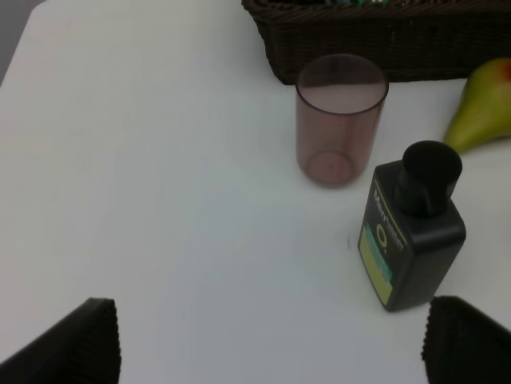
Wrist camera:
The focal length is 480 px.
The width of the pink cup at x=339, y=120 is 61 mm.
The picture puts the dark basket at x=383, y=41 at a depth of 427 mm.
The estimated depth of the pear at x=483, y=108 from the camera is 399 mm.
